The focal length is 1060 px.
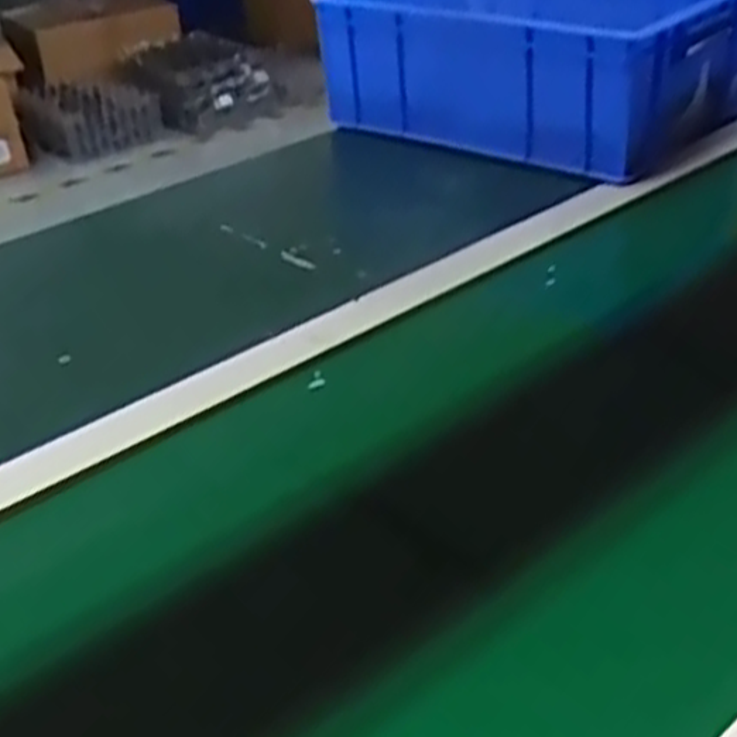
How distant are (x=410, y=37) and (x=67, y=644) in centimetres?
70.3

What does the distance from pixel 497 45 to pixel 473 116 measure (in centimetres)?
8.8

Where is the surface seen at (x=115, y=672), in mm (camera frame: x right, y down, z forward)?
(-184, 221, 766)

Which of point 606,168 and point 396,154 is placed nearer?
point 606,168

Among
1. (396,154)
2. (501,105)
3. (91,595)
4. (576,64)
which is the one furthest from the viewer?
(396,154)

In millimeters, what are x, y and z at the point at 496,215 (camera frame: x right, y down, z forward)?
(143, -171, 1195)

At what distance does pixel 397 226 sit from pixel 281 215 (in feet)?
1.03

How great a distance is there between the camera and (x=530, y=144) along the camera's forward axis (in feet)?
3.53

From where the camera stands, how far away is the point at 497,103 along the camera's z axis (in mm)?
1079

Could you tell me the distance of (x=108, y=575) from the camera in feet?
2.53

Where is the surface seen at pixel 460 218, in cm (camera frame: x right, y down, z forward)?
(10.6, -17.1, 122.0)

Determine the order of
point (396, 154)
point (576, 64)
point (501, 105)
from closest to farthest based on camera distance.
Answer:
1. point (576, 64)
2. point (501, 105)
3. point (396, 154)

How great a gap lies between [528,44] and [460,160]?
0.18 meters

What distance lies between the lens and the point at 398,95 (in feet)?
3.83

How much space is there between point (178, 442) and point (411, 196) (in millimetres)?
534

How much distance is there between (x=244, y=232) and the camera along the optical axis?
3.194 ft

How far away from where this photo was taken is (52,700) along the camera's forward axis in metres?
0.75

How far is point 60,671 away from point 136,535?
10.9 cm

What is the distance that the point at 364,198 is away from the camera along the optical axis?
4.118ft

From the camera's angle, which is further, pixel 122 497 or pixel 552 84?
pixel 552 84

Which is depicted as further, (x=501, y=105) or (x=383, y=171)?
(x=383, y=171)

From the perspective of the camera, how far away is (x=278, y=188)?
38.96 inches

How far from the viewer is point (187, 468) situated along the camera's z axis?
0.79 meters
